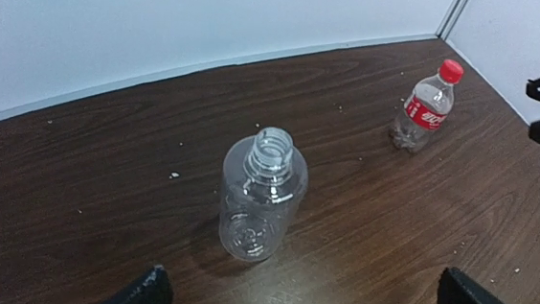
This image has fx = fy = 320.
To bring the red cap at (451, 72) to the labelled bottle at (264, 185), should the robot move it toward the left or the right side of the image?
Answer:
left
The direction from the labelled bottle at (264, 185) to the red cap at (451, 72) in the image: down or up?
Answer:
up
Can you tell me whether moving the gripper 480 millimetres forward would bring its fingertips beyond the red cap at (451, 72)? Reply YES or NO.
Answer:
YES
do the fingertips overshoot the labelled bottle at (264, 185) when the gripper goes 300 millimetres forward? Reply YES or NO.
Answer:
YES
